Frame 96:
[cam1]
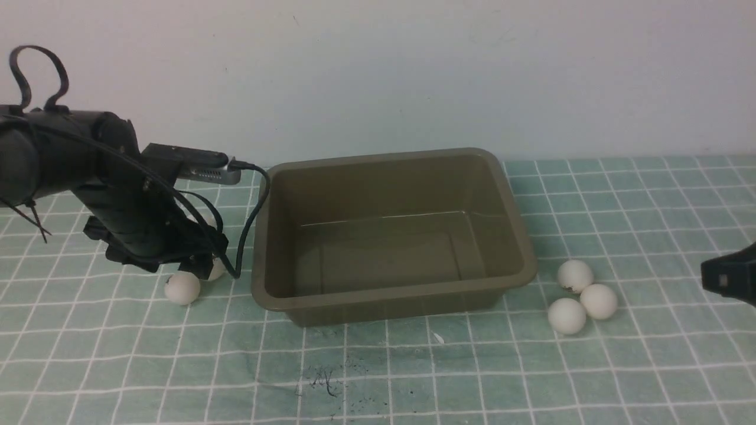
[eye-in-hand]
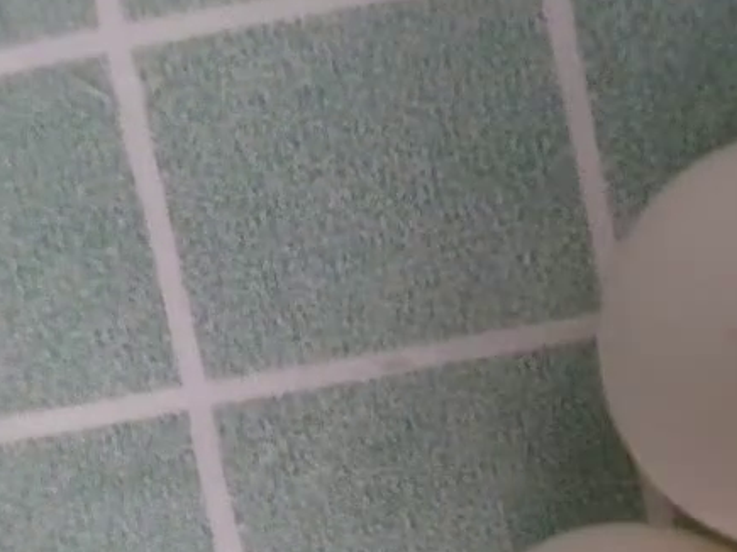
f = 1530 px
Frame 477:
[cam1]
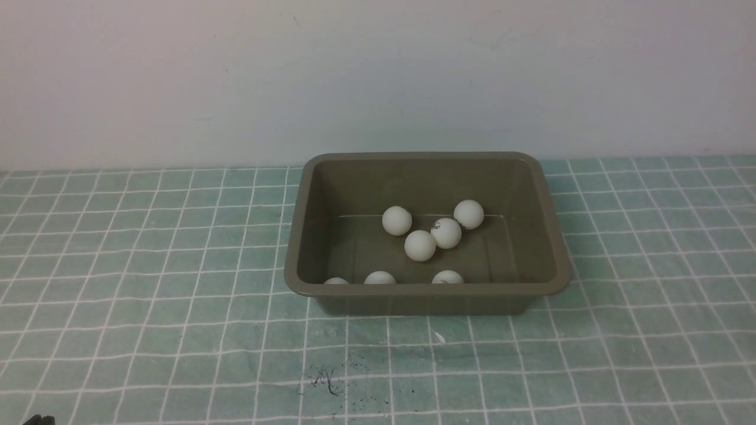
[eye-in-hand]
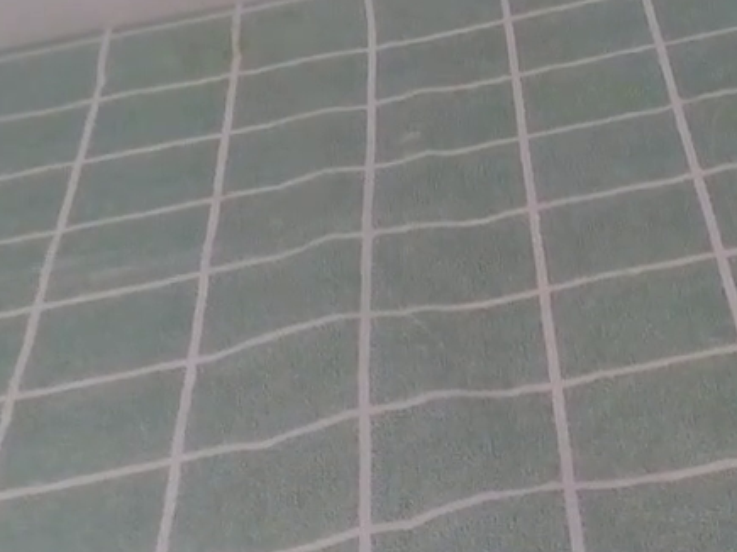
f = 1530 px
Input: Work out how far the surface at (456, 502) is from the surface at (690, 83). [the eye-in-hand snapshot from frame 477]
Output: around 7.2 in
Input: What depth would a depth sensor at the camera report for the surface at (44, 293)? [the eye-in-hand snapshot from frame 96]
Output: around 7.1 in
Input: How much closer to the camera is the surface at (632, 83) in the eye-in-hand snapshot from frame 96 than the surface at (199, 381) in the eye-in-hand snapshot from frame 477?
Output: 9.3 in
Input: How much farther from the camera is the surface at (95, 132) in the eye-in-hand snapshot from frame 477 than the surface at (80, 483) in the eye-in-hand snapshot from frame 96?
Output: 13.5 in
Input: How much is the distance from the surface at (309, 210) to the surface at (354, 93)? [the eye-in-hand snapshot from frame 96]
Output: around 0.5 in
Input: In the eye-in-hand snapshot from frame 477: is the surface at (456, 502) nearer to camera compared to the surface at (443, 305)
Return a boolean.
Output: true
